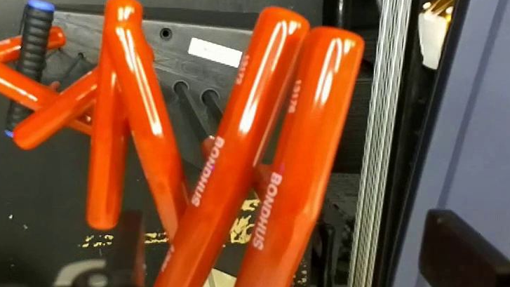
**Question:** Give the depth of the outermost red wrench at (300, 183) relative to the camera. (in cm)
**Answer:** 17 cm

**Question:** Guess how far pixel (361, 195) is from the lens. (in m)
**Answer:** 0.48 m

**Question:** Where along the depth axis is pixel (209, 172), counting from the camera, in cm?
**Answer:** 19 cm

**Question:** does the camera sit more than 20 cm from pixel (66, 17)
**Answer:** yes

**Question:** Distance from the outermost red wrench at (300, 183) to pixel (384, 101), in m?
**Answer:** 0.30 m

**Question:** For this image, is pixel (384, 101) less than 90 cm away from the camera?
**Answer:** yes

